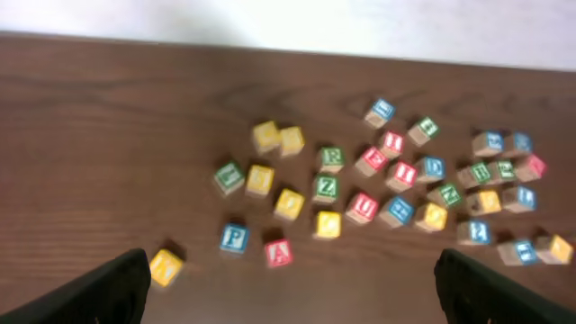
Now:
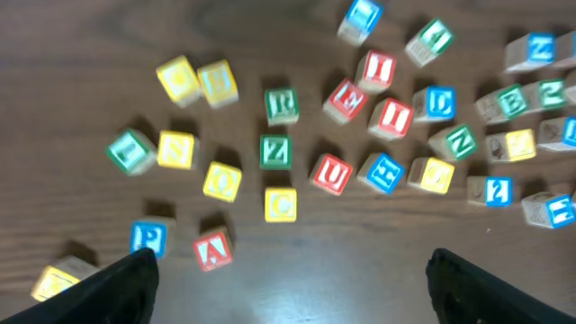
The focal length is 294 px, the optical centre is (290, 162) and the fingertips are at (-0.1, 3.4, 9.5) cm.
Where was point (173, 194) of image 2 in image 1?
[250, 212]
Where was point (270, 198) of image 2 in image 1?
[322, 218]
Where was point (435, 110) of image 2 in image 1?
[431, 171]
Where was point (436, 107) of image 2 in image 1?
[432, 169]
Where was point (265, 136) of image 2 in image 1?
[320, 176]
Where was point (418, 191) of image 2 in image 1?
[421, 229]
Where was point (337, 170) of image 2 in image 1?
[368, 203]
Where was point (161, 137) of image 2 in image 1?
[252, 168]
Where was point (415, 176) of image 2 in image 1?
[420, 217]
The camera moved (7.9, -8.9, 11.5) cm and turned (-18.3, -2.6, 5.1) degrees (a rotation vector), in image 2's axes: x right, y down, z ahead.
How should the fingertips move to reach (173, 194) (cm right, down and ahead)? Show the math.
In image 1: (250, 212)
Lens distortion: small
With the camera's turn undone = (250, 212) rotated by (18.3, 2.6, -5.1) degrees = (264, 120)
Disparity in x = 264 − 173 = 91 px
Pixels from centre = 264 − 290 = -26 px
Depth = (focal length × move right − pixels from centre × move ahead) ÷ disparity = (294 × 7.9 − (-26) × 11.5) ÷ 91 = (2322.6 − (-299)) ÷ 91 = 2621.6 ÷ 91 = 28.8 cm
Right of the camera = (x − centre x) × depth ÷ focal length = (173 − 290) × 28.8 ÷ 294 = -11.5 cm
Down from the camera = (y − centre y) × depth ÷ focal length = (194 − 162) × 28.8 ÷ 294 = 3.1 cm
From the fingertips = (right, down, depth) − fingertips = (-11.5, 3.1, 28.8) − (-0.1, 3.4, 9.5) = (-11.4, -0.3, 19.3) cm
If I closed now, would that point be between the fingertips? no
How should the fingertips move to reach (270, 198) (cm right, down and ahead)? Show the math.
In image 1: (322, 218)
Lens distortion: small
With the camera's turn undone = (322, 218) rotated by (18.3, 2.6, -5.1) degrees = (336, 120)
Disparity in y = 120 − 198 = -78 px
Pixels from centre = 120 − 162 = -42 px
Depth = (focal length × move down − pixels from centre × move ahead) ÷ disparity = (294 × (-8.9) − (-42) × 11.5) ÷ (-78) = (-2616.6 − (-483)) ÷ (-78) = -2133.6 ÷ (-78) = 27.4 cm
Right of the camera = (x − centre x) × depth ÷ focal length = (270 − 290) × 27.4 ÷ 294 = -1.9 cm
Down from the camera = (y − centre y) × depth ÷ focal length = (198 − 162) × 27.4 ÷ 294 = 3.4 cm
From the fingertips = (right, down, depth) − fingertips = (-1.9, 3.4, 27.4) − (-0.1, 3.4, 9.5) = (-1.8, 0.0, 17.9) cm
If I closed now, would that point be between the fingertips? no
